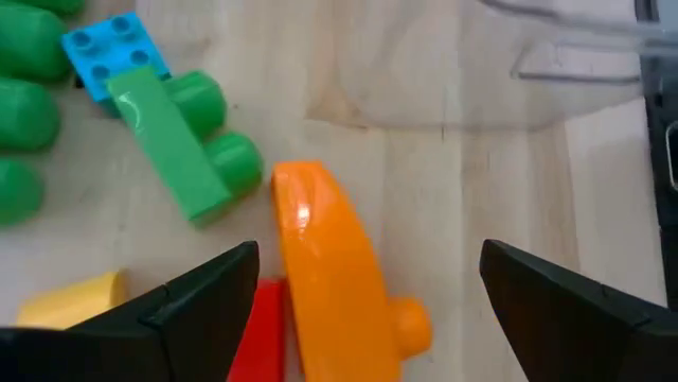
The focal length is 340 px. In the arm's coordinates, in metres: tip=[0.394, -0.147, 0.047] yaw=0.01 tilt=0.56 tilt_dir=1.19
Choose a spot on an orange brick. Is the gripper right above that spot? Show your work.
Orange brick: at (334, 278)
Going straight down, the gripper lands at: (352, 254)
Error right in the picture ~ -0.007 m
Error up in the picture ~ -0.009 m
Picture right, in the arm's axes = (cos(yaw), sin(yaw)) = (cos(0.01), sin(0.01)) = (1.000, 0.010)
Picture up, in the arm's axes = (-sin(yaw), cos(yaw)) = (-0.010, 1.000)
Move = error right * picture right + error up * picture up = -0.007 * (1.000, 0.010) + (-0.009) * (-0.010, 1.000) = (-0.007, -0.009) m
Target = tip + move = (0.394, -0.147) + (-0.007, -0.009) = (0.387, -0.156) m
Length of the move = sqrt((-0.007)**2 + (-0.009)**2) = 0.011 m
Lined up (within 0.02 m)? 0.011 < 0.02, so yes
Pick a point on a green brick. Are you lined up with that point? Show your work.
Green brick: at (191, 143)
Going straight down, the gripper lands at: (352, 254)
Error right in the picture ~ -0.063 m
Error up in the picture ~ 0.042 m
Picture right, in the arm's axes = (cos(yaw), sin(yaw)) = (cos(0.01), sin(0.01)) = (1.000, 0.010)
Picture up, in the arm's axes = (-sin(yaw), cos(yaw)) = (-0.010, 1.000)
Move = error right * picture right + error up * picture up = -0.063 * (1.000, 0.010) + 0.042 * (-0.010, 1.000) = (-0.063, 0.041) m
Target = tip + move = (0.394, -0.147) + (-0.063, 0.041) = (0.331, -0.106) m
Length of the move = sqrt((-0.063)**2 + 0.041**2) = 0.075 m
Lined up (within 0.02 m)? 0.075 >= 0.02, so no
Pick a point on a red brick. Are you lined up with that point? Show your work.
Red brick: at (257, 331)
Going straight down, the gripper lands at: (352, 254)
Error right in the picture ~ -0.035 m
Error up in the picture ~ -0.029 m
Picture right, in the arm's axes = (cos(yaw), sin(yaw)) = (cos(0.01), sin(0.01)) = (1.000, 0.010)
Picture up, in the arm's axes = (-sin(yaw), cos(yaw)) = (-0.010, 1.000)
Move = error right * picture right + error up * picture up = -0.035 * (1.000, 0.010) + (-0.029) * (-0.010, 1.000) = (-0.035, -0.029) m
Target = tip + move = (0.394, -0.147) + (-0.035, -0.029) = (0.359, -0.176) m
Length of the move = sqrt((-0.035)**2 + (-0.029)**2) = 0.045 m
Lined up (within 0.02 m)? 0.045 >= 0.02, so no
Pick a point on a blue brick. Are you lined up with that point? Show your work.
Blue brick: at (109, 48)
Going straight down, the gripper lands at: (352, 254)
Error right in the picture ~ -0.098 m
Error up in the picture ~ 0.083 m
Picture right, in the arm's axes = (cos(yaw), sin(yaw)) = (cos(0.01), sin(0.01)) = (1.000, 0.010)
Picture up, in the arm's axes = (-sin(yaw), cos(yaw)) = (-0.010, 1.000)
Move = error right * picture right + error up * picture up = -0.098 * (1.000, 0.010) + 0.083 * (-0.010, 1.000) = (-0.099, 0.082) m
Target = tip + move = (0.394, -0.147) + (-0.099, 0.082) = (0.295, -0.065) m
Length of the move = sqrt((-0.099)**2 + 0.082**2) = 0.129 m
Lined up (within 0.02 m)? 0.129 >= 0.02, so no
